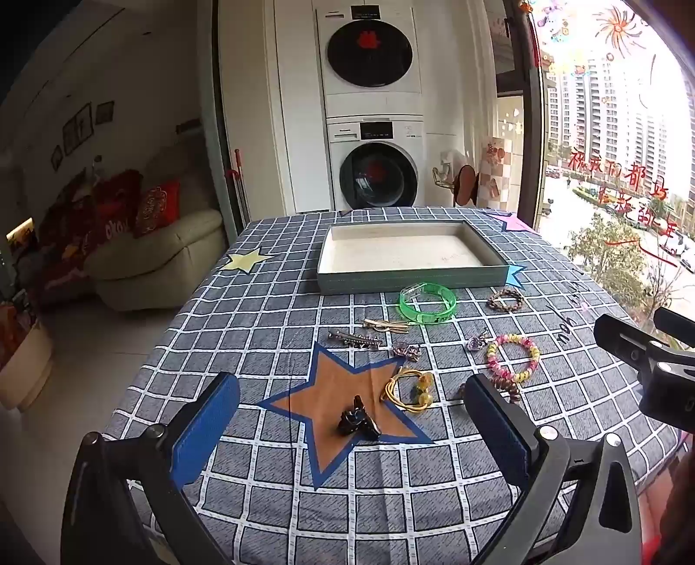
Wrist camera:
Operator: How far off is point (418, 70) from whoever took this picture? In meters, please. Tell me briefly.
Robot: Seen from the camera, point (418, 70) lies at a depth of 1.141 meters.
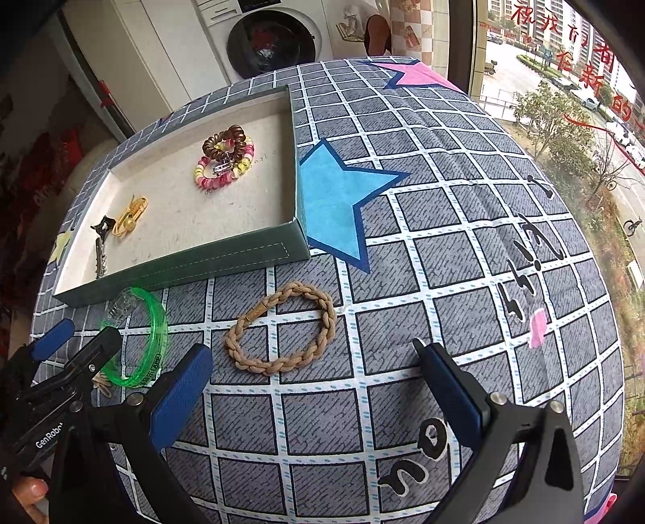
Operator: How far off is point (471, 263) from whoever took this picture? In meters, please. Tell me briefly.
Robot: Seen from the camera, point (471, 263) lies at a depth of 0.126 meters.
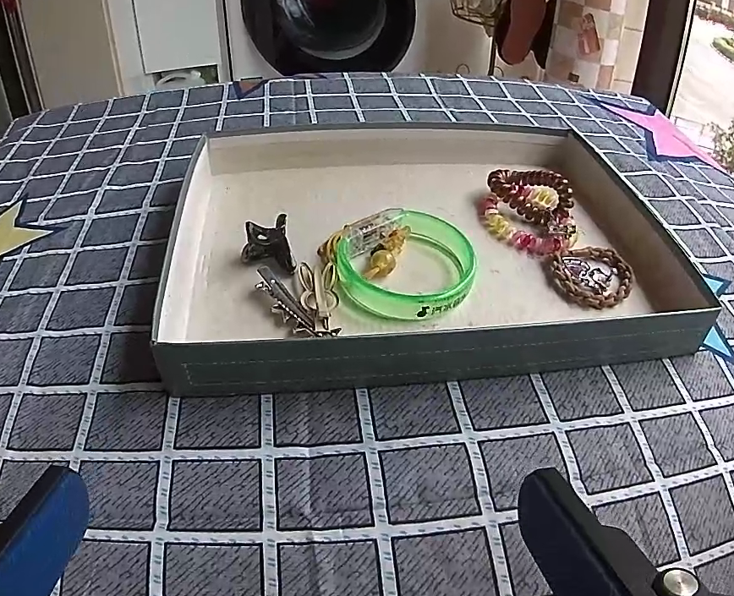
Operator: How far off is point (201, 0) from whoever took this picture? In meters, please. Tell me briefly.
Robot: Seen from the camera, point (201, 0) lies at a depth of 1.250 meters.
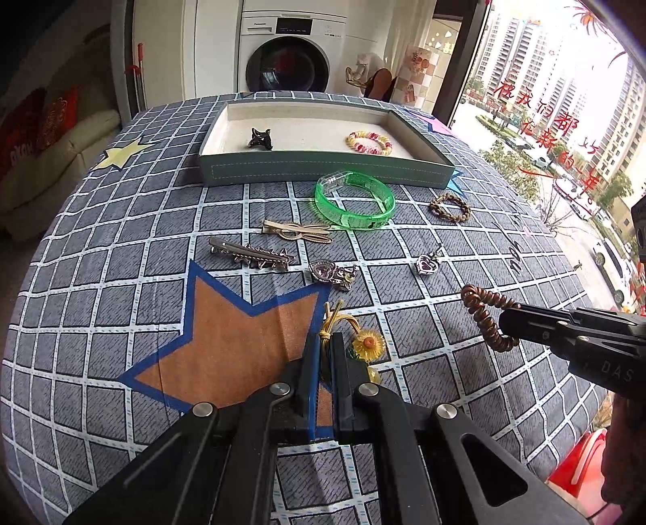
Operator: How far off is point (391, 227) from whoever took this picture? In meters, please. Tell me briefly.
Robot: Seen from the camera, point (391, 227) lies at a depth of 0.218 meters.
